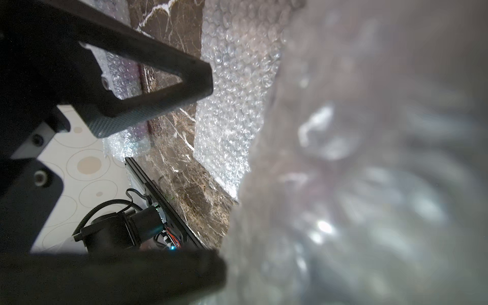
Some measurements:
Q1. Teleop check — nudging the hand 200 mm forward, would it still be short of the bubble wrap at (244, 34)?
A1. nope

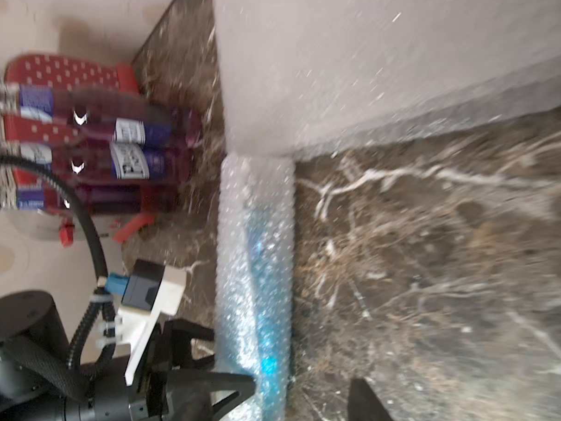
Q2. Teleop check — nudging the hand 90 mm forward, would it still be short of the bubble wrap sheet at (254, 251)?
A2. yep

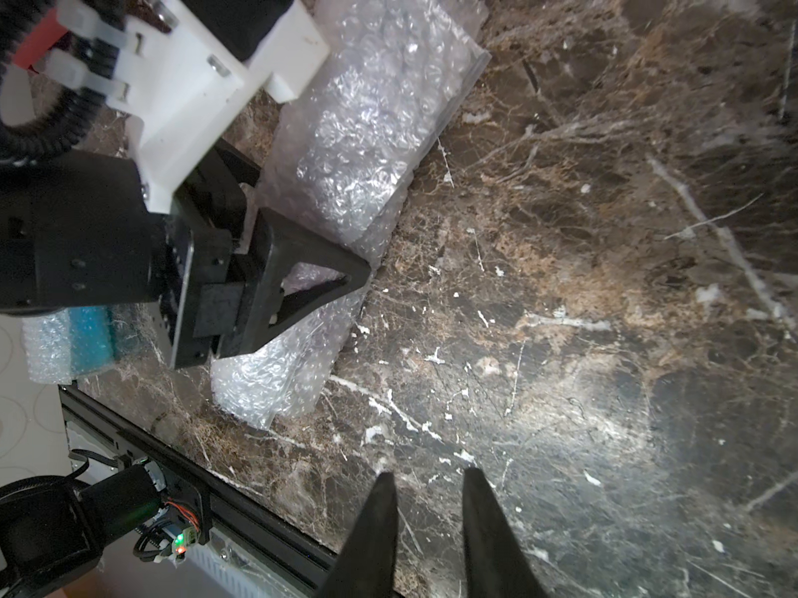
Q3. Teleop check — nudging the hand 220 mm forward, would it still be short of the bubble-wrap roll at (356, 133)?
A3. nope

